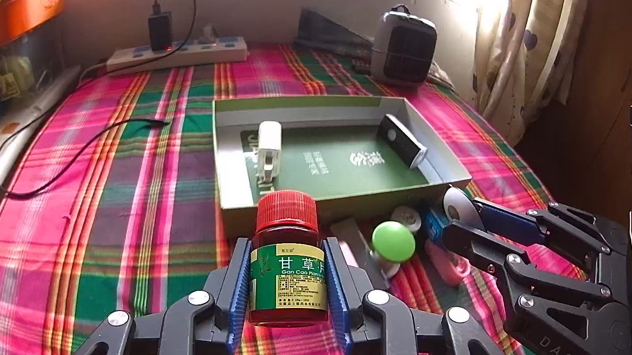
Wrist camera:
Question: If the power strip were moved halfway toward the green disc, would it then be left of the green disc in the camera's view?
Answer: Yes.

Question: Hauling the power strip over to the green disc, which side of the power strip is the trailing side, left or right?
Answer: Left.

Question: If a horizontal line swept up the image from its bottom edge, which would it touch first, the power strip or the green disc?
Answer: The green disc.

